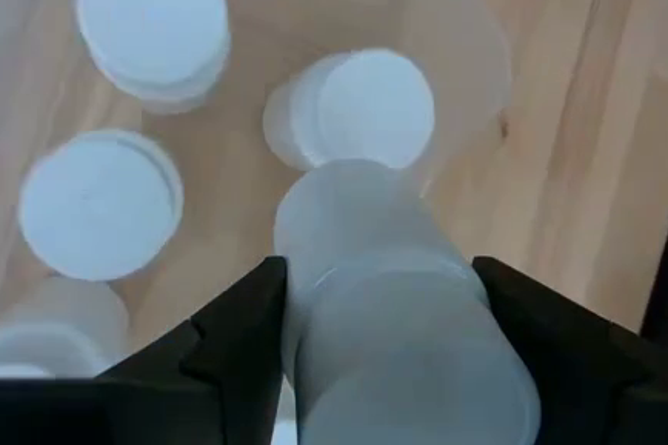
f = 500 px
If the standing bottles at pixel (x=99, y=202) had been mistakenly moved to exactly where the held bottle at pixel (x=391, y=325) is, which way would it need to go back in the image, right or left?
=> left
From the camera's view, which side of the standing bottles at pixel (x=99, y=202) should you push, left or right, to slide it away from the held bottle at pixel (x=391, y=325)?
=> right
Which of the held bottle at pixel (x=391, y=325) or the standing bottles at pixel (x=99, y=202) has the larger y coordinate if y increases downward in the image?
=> the held bottle
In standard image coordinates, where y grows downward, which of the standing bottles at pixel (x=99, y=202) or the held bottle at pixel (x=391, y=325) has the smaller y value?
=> the standing bottles
